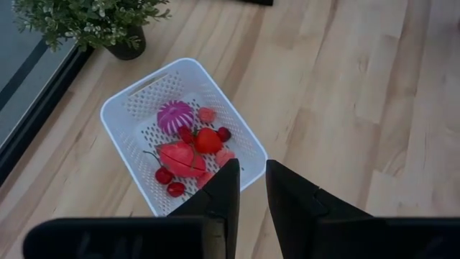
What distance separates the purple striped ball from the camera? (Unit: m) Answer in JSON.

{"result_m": 0.334}

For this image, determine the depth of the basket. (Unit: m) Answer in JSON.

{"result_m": 0.357}

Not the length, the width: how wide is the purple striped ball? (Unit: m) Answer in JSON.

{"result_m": 0.052}

